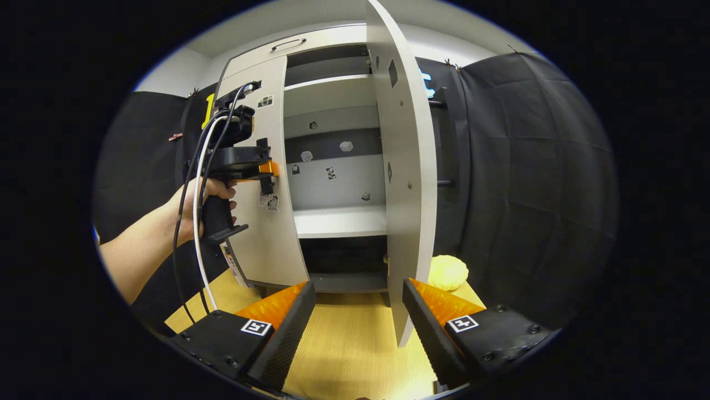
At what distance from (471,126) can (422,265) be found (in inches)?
35.32

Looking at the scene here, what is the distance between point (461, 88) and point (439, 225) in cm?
86.7

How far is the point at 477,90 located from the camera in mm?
593

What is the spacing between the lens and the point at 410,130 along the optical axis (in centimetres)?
14.0

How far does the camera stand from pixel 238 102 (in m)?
0.31

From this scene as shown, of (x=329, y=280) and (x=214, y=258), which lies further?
(x=214, y=258)

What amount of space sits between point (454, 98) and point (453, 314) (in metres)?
1.01

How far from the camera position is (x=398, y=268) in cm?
26.7

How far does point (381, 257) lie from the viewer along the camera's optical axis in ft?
2.04

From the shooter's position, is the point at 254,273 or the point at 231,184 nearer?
the point at 231,184

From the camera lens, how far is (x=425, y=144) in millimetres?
125

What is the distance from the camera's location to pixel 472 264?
0.79 metres

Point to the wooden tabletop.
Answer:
(349, 350)

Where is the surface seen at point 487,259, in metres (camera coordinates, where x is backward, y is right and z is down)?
(-0.737, 0.724, 0.345)

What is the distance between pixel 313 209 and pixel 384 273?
375 millimetres

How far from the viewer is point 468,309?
7.4 cm

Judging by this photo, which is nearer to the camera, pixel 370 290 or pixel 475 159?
pixel 370 290

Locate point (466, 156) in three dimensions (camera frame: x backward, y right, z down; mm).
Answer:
(-731, 545, -267)
